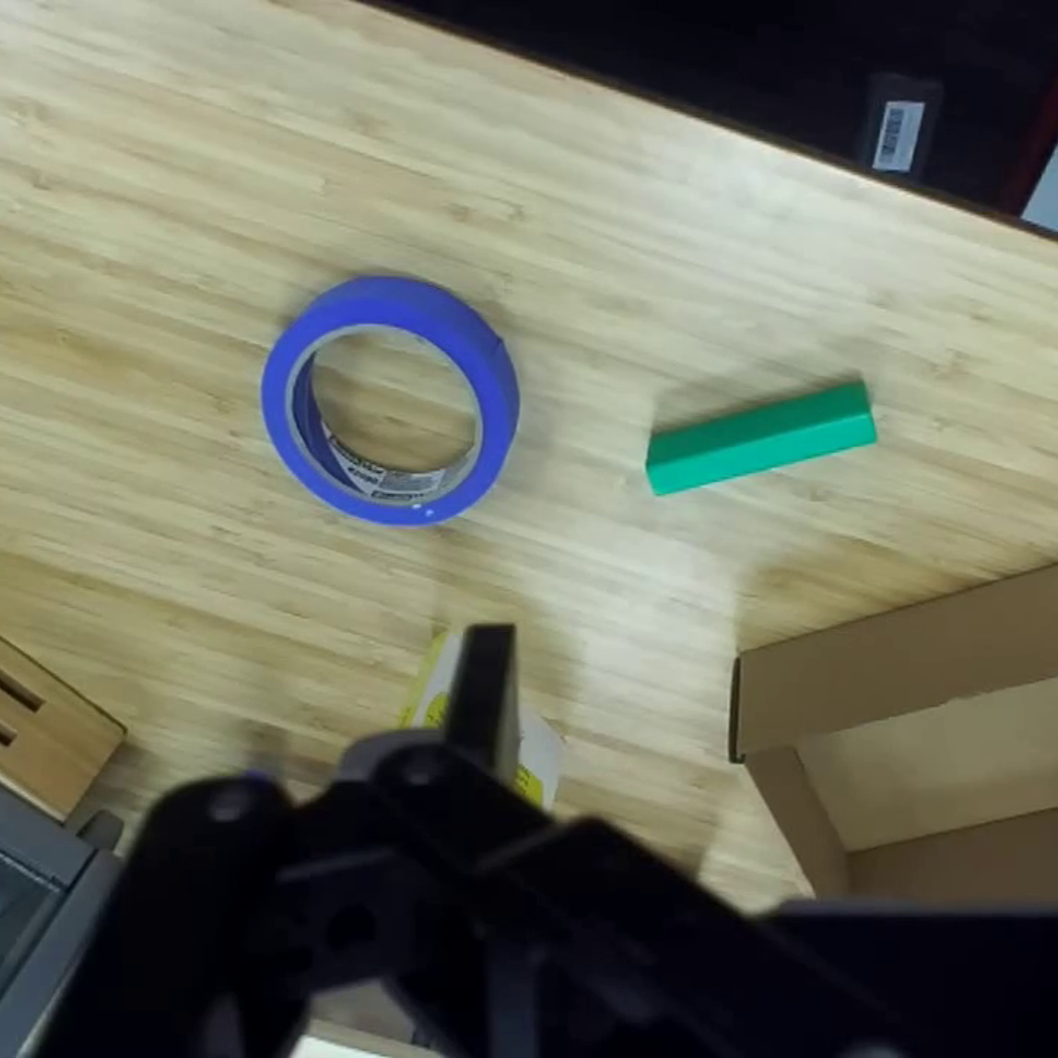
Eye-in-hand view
A crop window is centered on the green block at (814, 423). To re-center it on the tape at (376, 303), which way should it slide, left or right? Answer in JSON.
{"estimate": "left"}
After rotating the picture a whole turn, is the tape at (376, 303) on the right or left of the green block at (814, 423)? Answer in JSON.
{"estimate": "left"}
Hit the box at (977, 666) from its left side, as seen in the image: would it move toward the picture's middle? Answer in JSON.
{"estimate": "no"}
